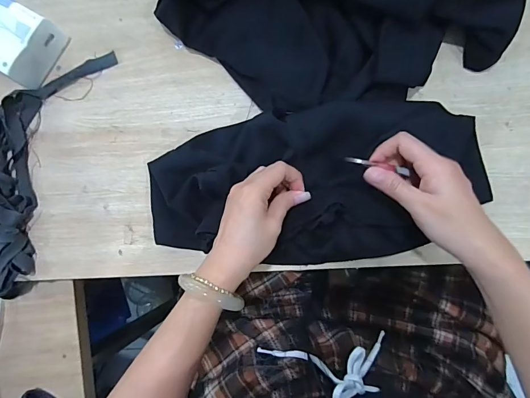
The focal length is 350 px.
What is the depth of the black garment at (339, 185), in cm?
40.3
